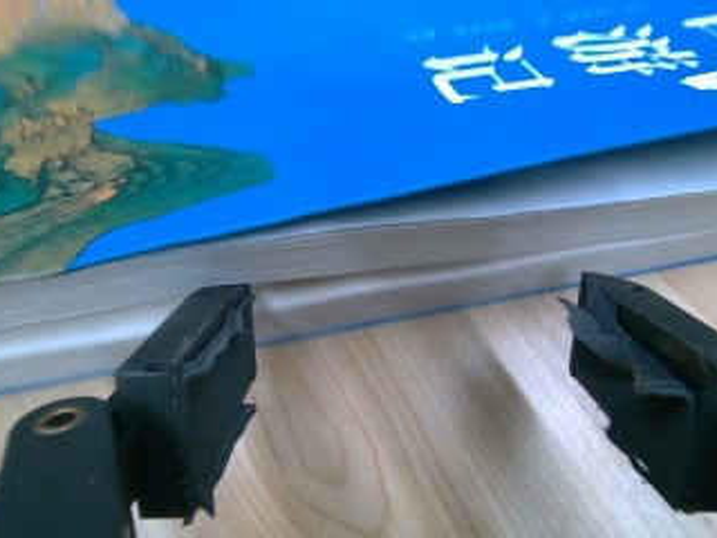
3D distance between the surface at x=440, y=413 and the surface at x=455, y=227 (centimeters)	4.7
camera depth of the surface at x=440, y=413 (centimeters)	11.5
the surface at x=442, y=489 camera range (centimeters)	10.8
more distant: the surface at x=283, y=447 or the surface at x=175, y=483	surface at x=283, y=447
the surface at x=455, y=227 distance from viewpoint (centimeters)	9.3
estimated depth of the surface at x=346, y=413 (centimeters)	11.4
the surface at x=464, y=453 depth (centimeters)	11.1
